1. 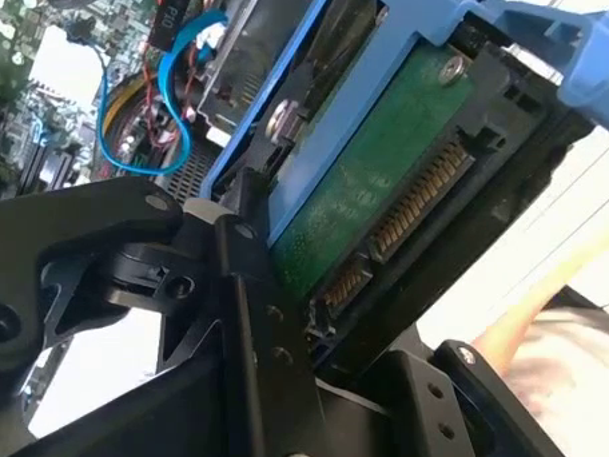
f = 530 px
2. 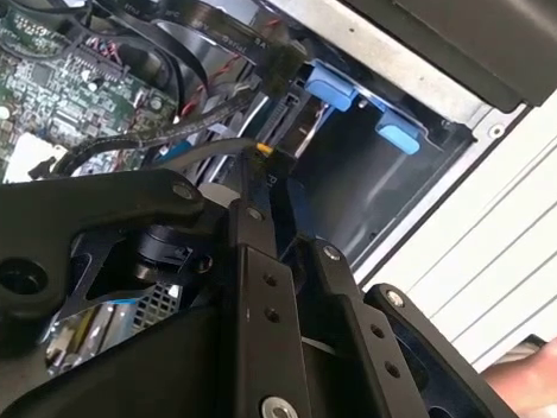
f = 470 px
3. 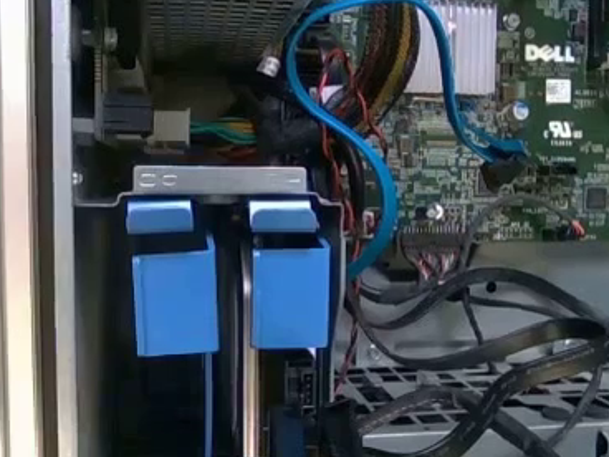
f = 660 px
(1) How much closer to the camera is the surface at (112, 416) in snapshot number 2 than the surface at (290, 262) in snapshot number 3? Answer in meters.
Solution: 0.104 m
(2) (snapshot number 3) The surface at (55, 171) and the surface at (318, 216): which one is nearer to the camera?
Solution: the surface at (55, 171)
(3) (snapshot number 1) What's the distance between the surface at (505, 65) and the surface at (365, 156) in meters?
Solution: 0.033 m
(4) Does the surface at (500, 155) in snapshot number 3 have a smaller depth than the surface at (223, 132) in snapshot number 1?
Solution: no
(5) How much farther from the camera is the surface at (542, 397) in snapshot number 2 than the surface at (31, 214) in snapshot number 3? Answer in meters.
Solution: 0.304 m
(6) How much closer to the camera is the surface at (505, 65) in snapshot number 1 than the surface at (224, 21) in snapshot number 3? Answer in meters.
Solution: 0.123 m
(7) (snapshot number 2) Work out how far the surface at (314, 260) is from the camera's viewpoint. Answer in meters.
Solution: 0.127 m
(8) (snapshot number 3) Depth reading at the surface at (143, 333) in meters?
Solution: 0.160 m
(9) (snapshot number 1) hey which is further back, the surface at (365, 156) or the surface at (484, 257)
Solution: the surface at (484, 257)
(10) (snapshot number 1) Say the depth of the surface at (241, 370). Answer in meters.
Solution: 0.077 m
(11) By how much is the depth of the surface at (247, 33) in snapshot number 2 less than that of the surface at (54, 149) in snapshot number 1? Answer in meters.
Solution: 0.269 m
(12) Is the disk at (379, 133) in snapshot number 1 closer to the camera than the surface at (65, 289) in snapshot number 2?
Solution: no
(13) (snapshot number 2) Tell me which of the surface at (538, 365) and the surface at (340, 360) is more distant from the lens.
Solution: the surface at (538, 365)
